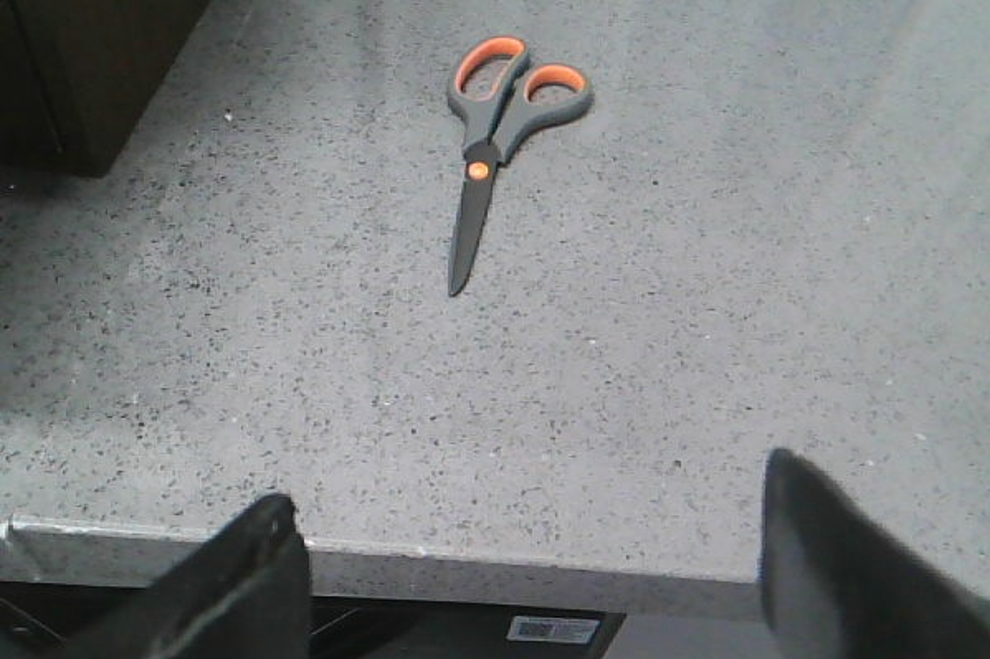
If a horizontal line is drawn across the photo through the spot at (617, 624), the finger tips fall above it.
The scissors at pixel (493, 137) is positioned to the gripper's left.
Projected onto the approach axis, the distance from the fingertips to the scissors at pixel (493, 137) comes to 33.3 centimeters.
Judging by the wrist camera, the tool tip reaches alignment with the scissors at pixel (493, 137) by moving up.
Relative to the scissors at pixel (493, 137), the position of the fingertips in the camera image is lower.
